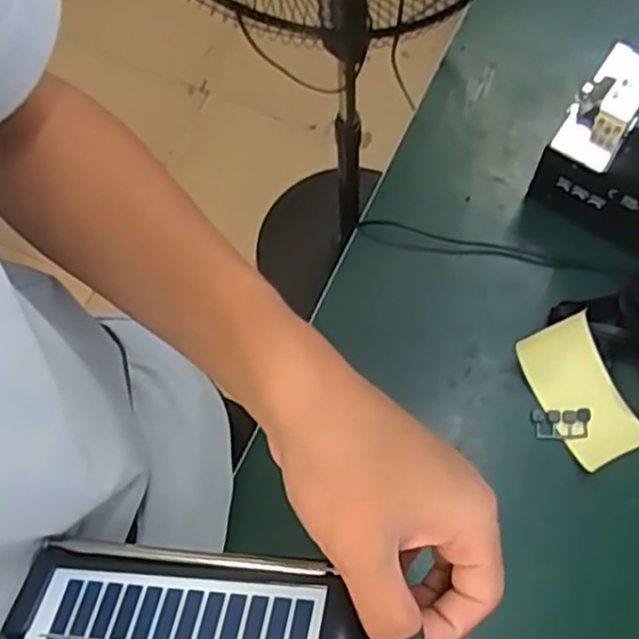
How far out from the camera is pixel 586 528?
567 mm

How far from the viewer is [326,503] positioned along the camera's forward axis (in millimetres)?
257

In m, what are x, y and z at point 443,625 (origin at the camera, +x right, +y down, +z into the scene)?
(0.051, 0.126, 0.277)

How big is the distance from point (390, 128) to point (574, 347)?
105.8 cm

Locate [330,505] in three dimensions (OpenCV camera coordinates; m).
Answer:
(0.004, 0.069, 0.257)

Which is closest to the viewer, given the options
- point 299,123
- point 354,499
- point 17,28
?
point 354,499

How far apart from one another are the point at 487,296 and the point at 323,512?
1.411 feet

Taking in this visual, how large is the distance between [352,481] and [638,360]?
1.418ft

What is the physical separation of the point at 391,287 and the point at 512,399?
153 millimetres

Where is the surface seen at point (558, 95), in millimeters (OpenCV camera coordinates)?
(246, -226, 747)

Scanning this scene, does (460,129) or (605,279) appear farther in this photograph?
(460,129)

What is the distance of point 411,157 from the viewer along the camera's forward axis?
2.332 ft

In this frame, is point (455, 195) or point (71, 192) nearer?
point (71, 192)

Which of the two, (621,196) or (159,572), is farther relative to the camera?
(621,196)

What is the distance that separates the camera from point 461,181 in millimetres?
695

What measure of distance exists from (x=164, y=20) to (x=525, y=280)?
4.118 feet

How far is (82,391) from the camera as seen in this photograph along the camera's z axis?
34.9cm

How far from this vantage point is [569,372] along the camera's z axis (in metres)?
0.598

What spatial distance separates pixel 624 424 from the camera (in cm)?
58.9

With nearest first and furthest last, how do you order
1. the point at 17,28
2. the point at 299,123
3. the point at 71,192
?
the point at 17,28
the point at 71,192
the point at 299,123

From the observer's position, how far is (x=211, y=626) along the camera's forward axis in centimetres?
29.7

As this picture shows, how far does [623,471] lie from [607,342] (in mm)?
113

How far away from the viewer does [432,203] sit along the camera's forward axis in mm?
685
